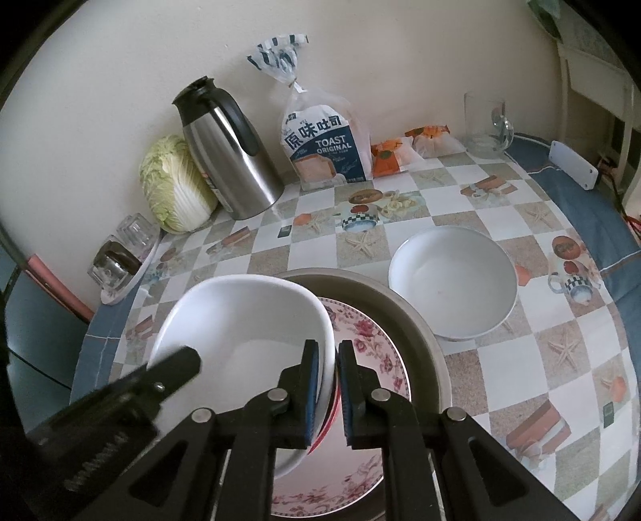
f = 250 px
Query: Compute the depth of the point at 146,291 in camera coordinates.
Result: The z-distance from the camera to the point at 146,291 is 42.2 cm.
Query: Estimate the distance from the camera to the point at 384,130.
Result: In this image, the depth of the point at 384,130 is roughly 42.2 cm.
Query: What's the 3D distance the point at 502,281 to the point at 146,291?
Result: The real-world distance between the point at 502,281 and the point at 146,291 is approximately 58.8 cm.
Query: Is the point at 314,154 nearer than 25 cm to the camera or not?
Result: No
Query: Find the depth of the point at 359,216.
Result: The distance from the camera to the point at 359,216 comes out to 34.1 cm.
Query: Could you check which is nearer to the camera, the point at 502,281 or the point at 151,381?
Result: Checking the point at 502,281 against the point at 151,381, the one with less depth is the point at 151,381.
